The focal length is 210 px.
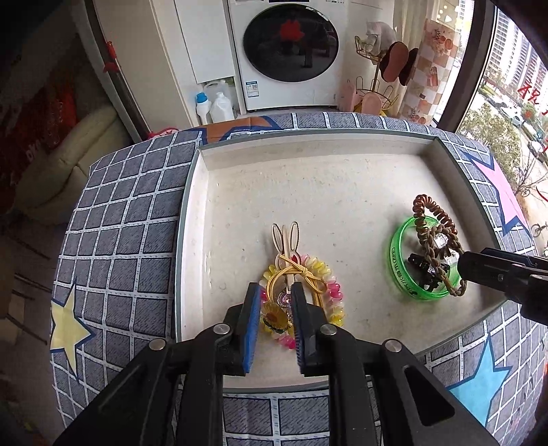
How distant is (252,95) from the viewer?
107.4 cm

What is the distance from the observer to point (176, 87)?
716 millimetres

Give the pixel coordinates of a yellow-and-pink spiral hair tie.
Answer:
[334,288]

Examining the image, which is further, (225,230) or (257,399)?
(225,230)

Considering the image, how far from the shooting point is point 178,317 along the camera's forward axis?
0.12m

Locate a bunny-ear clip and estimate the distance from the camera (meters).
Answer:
[286,237], 0.174 meters

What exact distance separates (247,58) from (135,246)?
1171mm

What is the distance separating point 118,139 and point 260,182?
1169 mm

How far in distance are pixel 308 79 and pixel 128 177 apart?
3.774ft

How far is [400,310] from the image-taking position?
0.14 m

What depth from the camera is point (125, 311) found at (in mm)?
157

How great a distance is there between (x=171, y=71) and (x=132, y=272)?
0.93 meters

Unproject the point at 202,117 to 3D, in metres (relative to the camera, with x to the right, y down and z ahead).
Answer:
(-0.414, -0.658, 1.013)

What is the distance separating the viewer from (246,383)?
0.13 meters

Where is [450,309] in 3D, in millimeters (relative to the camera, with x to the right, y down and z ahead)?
(158, 68, 134)

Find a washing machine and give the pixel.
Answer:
(291, 51)

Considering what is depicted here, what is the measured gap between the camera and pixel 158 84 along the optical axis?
25.66 inches

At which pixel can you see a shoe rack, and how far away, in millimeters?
(376, 77), 865 millimeters

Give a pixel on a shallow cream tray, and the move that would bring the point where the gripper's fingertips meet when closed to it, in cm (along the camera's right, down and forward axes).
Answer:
(308, 178), offset (3.3, -9.0, 7.4)

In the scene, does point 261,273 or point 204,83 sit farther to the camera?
point 204,83

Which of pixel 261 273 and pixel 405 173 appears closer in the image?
pixel 261 273

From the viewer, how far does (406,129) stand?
0.24 metres

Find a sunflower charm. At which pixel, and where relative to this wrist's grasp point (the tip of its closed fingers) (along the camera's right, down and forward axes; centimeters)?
(274, 317), offset (-0.1, 2.1, 0.3)
